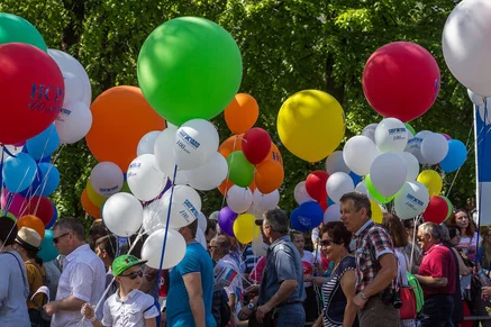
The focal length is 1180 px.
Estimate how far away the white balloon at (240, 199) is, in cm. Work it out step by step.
Endpoints: (238, 186), (238, 213)
True size ≈ 31.6 cm
Size in pixels = 213 - 186 = 27 px
Depth = focal length × true size / size in pixels = 1180 × 31.6 / 27 = 1381.0 cm
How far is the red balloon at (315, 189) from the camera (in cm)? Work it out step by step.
Endpoints: (318, 169), (318, 202)
True size ≈ 39.4 cm
Size in pixels = 202 - 169 = 33 px
Depth = focal length × true size / size in pixels = 1180 × 39.4 / 33 = 1408.8 cm
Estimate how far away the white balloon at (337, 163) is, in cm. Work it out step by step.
Endpoints: (325, 170), (350, 170)
True size ≈ 28.9 cm
Size in pixels = 350 - 325 = 25 px
Depth = focal length × true size / size in pixels = 1180 × 28.9 / 25 = 1364.1 cm
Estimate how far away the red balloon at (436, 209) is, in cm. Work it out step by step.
Endpoints: (423, 213), (450, 213)
True size ≈ 31.1 cm
Size in pixels = 450 - 423 = 27 px
Depth = focal length × true size / size in pixels = 1180 × 31.1 / 27 = 1359.2 cm
